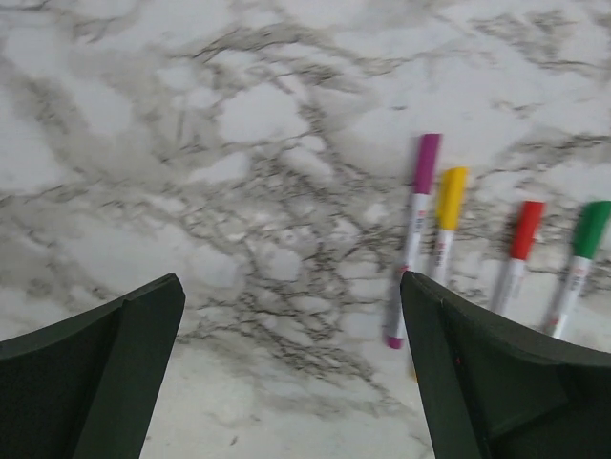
<question>Pixel (579, 260) is less than 0.45 metres from camera, true? Answer yes or no.</question>
<answer>yes</answer>
<question>Need depth of pixel (235, 95) from the camera. (in m) Just the number.</question>
<answer>0.243</answer>
<question>Tell me if pixel (558, 238) is nearer to the camera than 0.15 metres. Answer yes or no.</question>
<answer>no</answer>
<question>How far is pixel (306, 299) from where the picture was taken (m)? Just the number.</question>
<answer>0.241</answer>
<question>what's the real distance pixel (371, 265) to pixel (579, 260)
(in m) Just the number.</question>
<answer>0.137</answer>
<question>How far is pixel (362, 209) from where the picture was taken (m)? Just the number.</question>
<answer>0.245</answer>
<question>Less than 0.16 metres from the camera: is that where pixel (371, 265) is? Answer yes or no.</question>
<answer>no</answer>
<question>Say the depth of pixel (61, 120). (in m) Just the number.</question>
<answer>0.237</answer>
